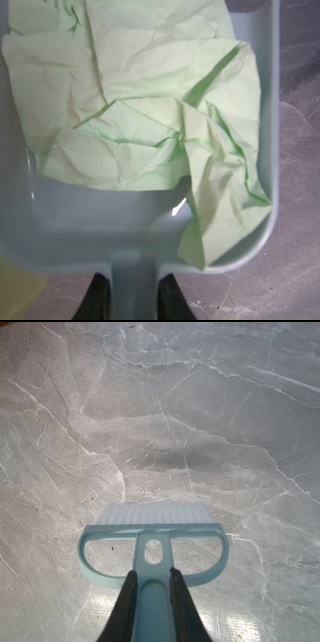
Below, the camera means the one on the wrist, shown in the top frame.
The camera depth at the spot at 271,213 is 91 millimetres.
Along the camera's viewing axis, the paper scraps near 133,111 are 77 millimetres out.
From the look of it, the spot at 273,179 is 89 millimetres from the camera.
Of the spot at 304,190 and the spot at 254,155, the lower depth value goes to the spot at 254,155.
The camera sees the spot at 140,279 at a depth of 70 millimetres.
